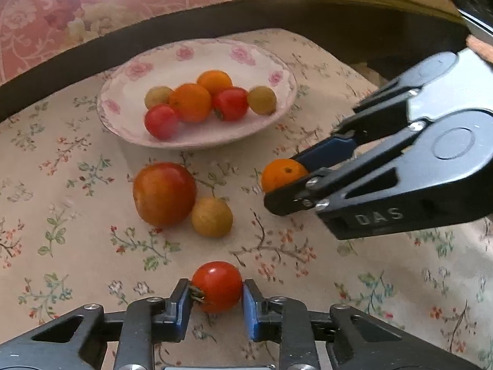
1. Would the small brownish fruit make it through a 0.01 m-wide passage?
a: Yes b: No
b: No
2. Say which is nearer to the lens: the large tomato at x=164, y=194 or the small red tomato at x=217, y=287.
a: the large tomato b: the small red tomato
b: the small red tomato
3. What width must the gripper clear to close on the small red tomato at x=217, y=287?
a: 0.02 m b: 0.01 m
a: 0.02 m
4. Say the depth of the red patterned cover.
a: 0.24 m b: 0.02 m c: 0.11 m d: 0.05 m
a: 0.24 m
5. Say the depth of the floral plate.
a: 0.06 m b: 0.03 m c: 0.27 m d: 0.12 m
c: 0.27 m
